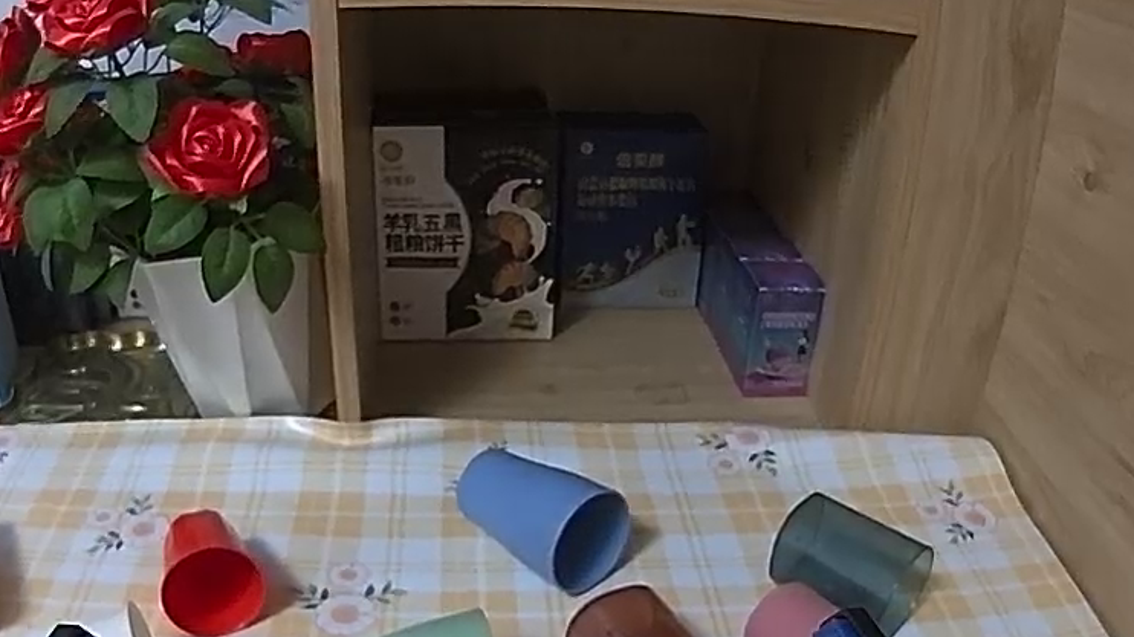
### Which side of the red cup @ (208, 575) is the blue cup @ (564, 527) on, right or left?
Right

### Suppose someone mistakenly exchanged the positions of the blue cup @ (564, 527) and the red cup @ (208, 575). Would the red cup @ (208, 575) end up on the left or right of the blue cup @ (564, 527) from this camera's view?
Right

